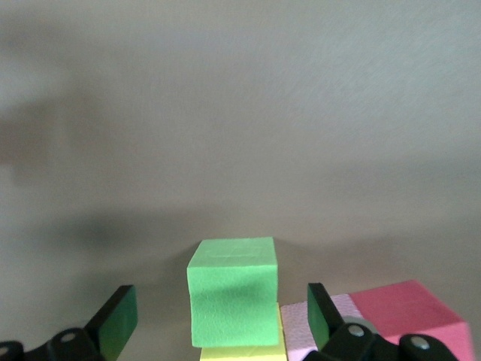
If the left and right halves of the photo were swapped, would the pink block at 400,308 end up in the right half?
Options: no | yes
no
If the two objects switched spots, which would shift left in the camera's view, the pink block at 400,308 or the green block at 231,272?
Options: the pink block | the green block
the pink block
